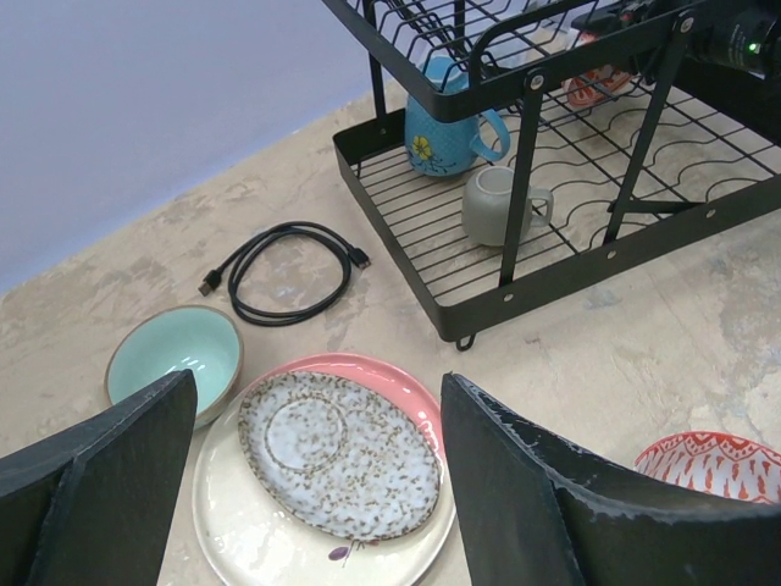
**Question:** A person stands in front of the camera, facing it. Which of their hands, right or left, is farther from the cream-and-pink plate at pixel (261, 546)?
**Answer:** left

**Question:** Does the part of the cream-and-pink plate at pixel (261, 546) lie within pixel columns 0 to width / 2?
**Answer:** yes

